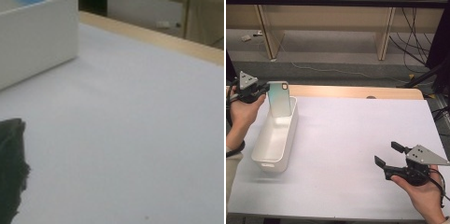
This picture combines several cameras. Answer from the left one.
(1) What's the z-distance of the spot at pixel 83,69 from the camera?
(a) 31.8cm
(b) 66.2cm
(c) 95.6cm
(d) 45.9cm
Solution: (d)
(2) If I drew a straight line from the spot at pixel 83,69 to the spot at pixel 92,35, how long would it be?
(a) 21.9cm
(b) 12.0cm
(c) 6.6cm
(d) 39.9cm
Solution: (b)
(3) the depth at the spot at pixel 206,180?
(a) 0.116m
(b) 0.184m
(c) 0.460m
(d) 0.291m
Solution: (d)
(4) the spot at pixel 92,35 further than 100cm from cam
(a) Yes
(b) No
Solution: (b)
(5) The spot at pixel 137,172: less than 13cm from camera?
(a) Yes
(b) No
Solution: (b)
